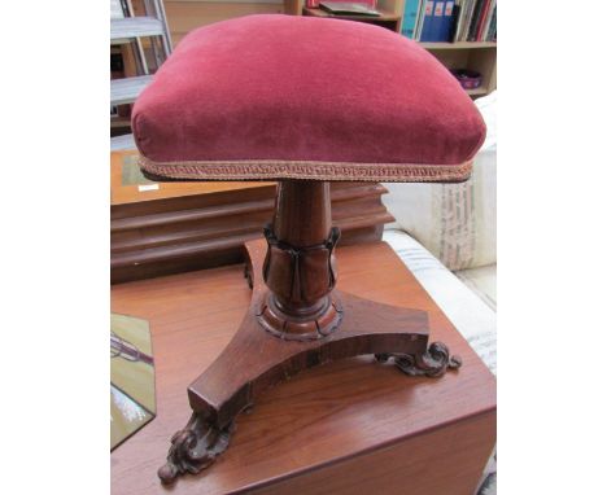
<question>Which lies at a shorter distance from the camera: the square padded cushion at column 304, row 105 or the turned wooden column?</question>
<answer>square padded cushion</answer>
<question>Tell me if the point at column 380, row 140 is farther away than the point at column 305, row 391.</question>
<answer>nope</answer>
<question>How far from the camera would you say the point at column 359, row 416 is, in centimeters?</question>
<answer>79.9</answer>
